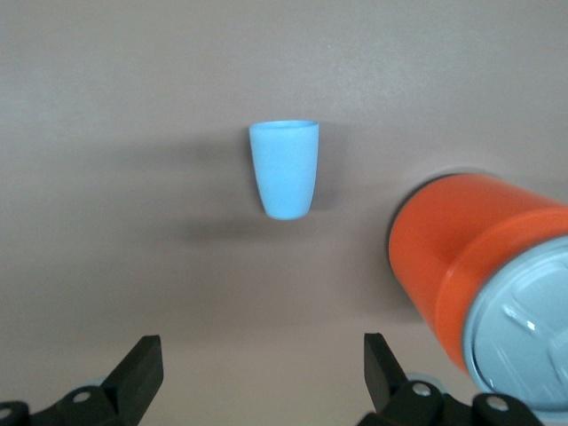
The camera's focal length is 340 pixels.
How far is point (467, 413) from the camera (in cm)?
9.9
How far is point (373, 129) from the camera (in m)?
0.418
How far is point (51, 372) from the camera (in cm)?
53.9
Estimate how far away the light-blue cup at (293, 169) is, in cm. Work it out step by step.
Physical size: about 6.9 cm
Edges: (255, 169), (316, 169)
Size in pixels = 316 - 255 = 61 px
Depth = focal length * physical size / size in pixels = 340 * 6.9 / 61 = 38.5 cm
